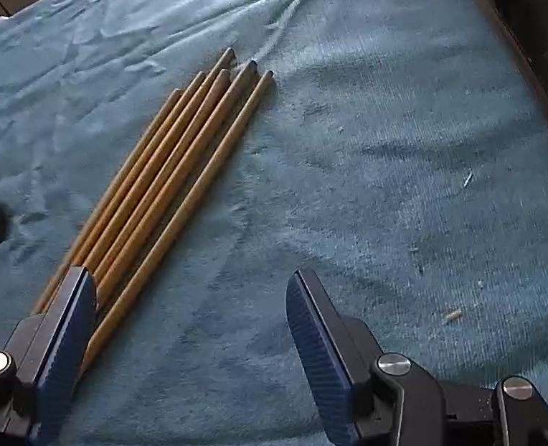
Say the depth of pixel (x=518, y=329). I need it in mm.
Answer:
149 mm
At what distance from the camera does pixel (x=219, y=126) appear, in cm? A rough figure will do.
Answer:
25 cm
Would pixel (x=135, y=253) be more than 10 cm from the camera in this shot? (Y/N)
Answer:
Y
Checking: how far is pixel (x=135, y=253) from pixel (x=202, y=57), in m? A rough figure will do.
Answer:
0.15 m
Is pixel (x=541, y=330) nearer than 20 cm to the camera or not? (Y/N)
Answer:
Y
